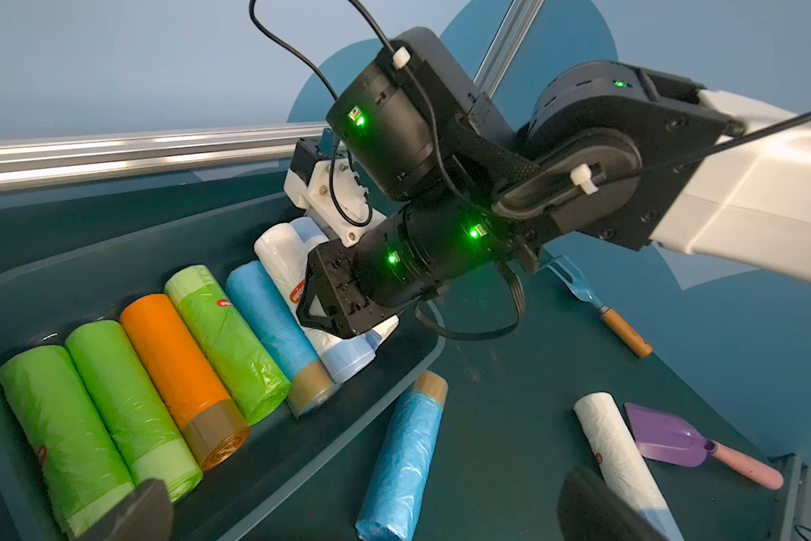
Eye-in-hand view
Input: With x increasing to the right across the image, is the x-coordinate of the blue roll seen at (388,511) less than that of the green roll seen at (139,423)?
Output: no
Input: In top-left-origin pixel coordinates, would checking whether the y of the blue roll seen at (388,511) is below the y of the green roll seen at (139,423) numerically return true?
Output: no
Input: If you flipped this picture across its horizontal axis, on which side of the blue roll seen at (388,511) would the green roll seen at (139,423) be: left or right?
Output: left
